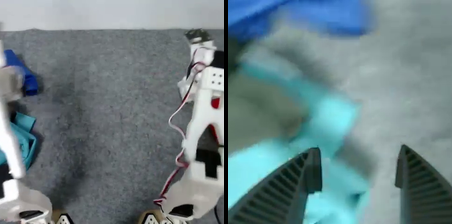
How far is the teal shirt at column 327, row 120 from where the picture was taken? Reply in plain English.
=> The depth of the teal shirt at column 327, row 120 is 24.8 centimetres.
How far is pixel column 391, row 43 from where the picture was taken? Reply in plain English.
=> The depth of pixel column 391, row 43 is 25.2 centimetres.
How far is pixel column 433, row 90 from where the picture was taken? Reply in plain English.
=> The depth of pixel column 433, row 90 is 25.4 centimetres.
How far is pixel column 241, row 42 from where the picture was taken? Reply in plain English.
=> The depth of pixel column 241, row 42 is 23.3 centimetres.
How far is pixel column 300, row 42 from where the picture was taken? Reply in plain English.
=> The depth of pixel column 300, row 42 is 25.3 centimetres.
How far is pixel column 390, row 100 from where the picture was taken? Reply in plain English.
=> The depth of pixel column 390, row 100 is 25.6 centimetres.
What's the camera's distance to pixel column 317, row 88? Reply in plain English.
=> The range from the camera to pixel column 317, row 88 is 25.0 centimetres.
Work out how far pixel column 433, row 90 is from the teal shirt at column 327, row 120. Reply in plain English.
=> A straight line from pixel column 433, row 90 to the teal shirt at column 327, row 120 would be 9.7 centimetres long.
